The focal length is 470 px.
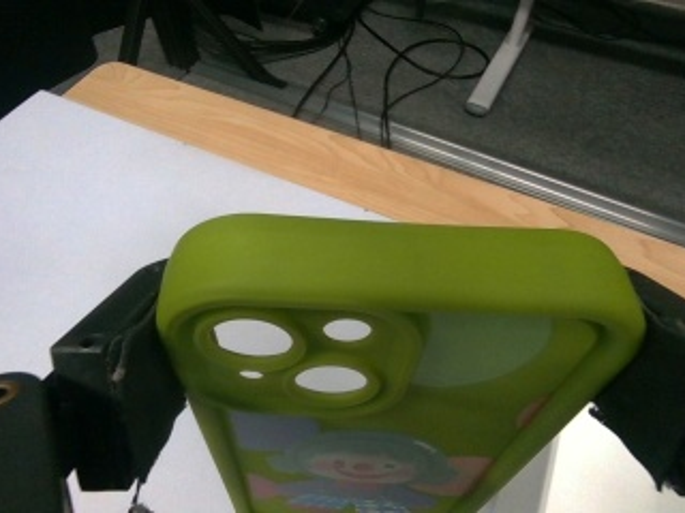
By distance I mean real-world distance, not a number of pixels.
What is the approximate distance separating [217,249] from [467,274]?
0.036m

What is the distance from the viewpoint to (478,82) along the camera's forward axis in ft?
4.922

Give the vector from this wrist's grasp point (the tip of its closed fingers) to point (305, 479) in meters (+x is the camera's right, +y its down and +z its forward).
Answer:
(-0.017, 0.056, 0.017)

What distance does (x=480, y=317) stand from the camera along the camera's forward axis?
2.73 inches

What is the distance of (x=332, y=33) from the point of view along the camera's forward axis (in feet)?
5.284

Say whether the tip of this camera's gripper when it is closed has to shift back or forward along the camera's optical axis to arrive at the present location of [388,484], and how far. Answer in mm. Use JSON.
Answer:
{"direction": "forward", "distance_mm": 20}

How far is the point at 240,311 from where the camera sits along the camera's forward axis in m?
0.069

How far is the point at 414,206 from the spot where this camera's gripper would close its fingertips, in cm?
34.5

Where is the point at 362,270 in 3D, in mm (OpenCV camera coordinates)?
(3, 2, 65)

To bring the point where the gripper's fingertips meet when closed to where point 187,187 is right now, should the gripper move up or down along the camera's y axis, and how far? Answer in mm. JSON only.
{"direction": "up", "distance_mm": 72}

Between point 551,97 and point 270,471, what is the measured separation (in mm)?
1598

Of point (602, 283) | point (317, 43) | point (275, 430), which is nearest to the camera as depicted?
point (602, 283)

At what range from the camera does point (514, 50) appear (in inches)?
59.89

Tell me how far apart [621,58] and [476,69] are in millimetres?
486

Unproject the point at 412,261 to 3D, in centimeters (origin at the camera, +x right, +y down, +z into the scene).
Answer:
(1.0, 0.1, 6.7)

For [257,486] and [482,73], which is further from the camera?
[482,73]

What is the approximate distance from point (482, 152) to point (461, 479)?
132.9 cm

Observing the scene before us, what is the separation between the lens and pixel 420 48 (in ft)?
5.257

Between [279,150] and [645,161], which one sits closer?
[279,150]

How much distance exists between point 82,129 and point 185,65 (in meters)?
1.194

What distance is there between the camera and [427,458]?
110 mm

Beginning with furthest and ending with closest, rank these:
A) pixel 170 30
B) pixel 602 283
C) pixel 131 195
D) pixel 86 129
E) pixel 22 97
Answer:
pixel 170 30 → pixel 22 97 → pixel 86 129 → pixel 131 195 → pixel 602 283

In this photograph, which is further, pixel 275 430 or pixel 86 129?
pixel 86 129

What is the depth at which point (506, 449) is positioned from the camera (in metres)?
0.103

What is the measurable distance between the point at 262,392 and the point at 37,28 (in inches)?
57.80

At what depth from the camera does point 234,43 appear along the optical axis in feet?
4.606

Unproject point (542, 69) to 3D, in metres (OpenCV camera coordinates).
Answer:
(0.657, -0.616, 1.533)
